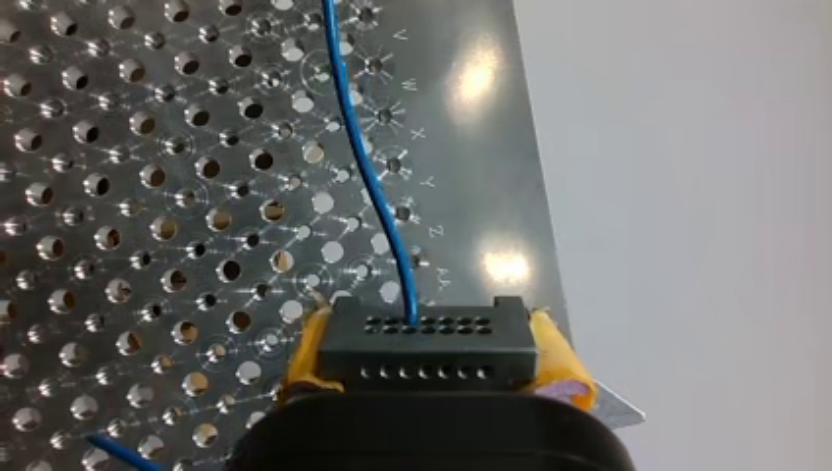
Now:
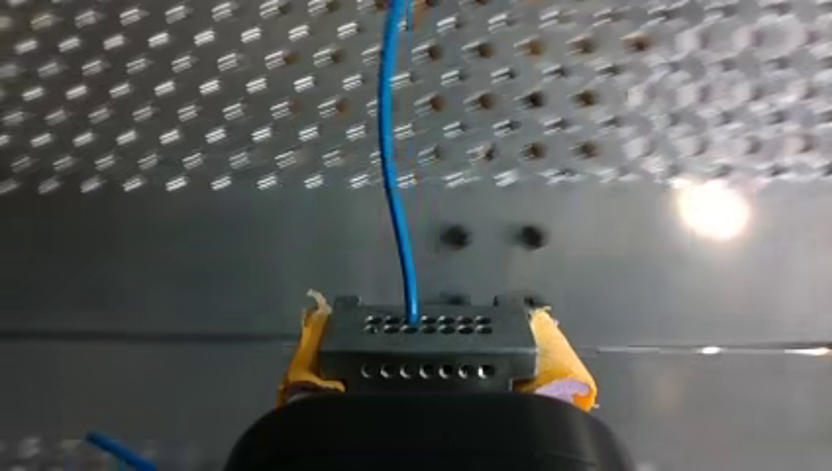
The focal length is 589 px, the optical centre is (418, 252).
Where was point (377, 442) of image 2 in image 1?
on the gripper
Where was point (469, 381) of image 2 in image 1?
moved
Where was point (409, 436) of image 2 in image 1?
on the gripper
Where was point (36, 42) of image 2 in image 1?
out of view
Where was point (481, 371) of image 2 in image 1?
moved
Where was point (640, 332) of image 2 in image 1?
out of view
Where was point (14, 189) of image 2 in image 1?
out of view
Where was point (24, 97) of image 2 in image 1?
out of view
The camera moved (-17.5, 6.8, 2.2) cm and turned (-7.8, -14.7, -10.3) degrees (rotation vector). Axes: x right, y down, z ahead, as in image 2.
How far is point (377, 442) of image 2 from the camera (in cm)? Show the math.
In image 1: it moves with the camera, so can't triangulate
Estimated depth ≈ 7.3 cm
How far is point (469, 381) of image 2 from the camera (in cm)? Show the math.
In image 1: it moved, so can't triangulate
Estimated depth ≈ 11.0 cm
